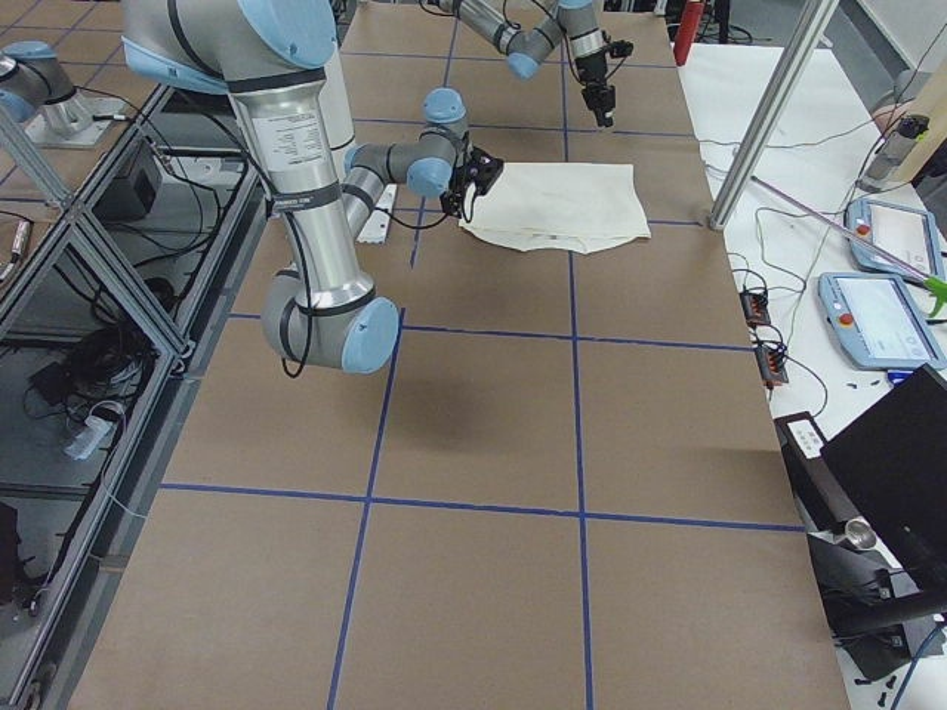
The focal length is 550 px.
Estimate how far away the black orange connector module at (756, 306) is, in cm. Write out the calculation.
Actual size: about 9.2 cm
Edges: (751, 288), (760, 324)
Size in the image = sqrt((760 - 751)^2 + (324 - 288)^2) = 37 px
Depth = focal length * actual size / size in the image = 550 * 9.2 / 37 = 136.8 cm
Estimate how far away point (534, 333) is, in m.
1.245
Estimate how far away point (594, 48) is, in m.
1.333
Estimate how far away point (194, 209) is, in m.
2.547
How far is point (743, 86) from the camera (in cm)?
203.2
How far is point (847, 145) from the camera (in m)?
1.832
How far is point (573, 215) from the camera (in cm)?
146.0
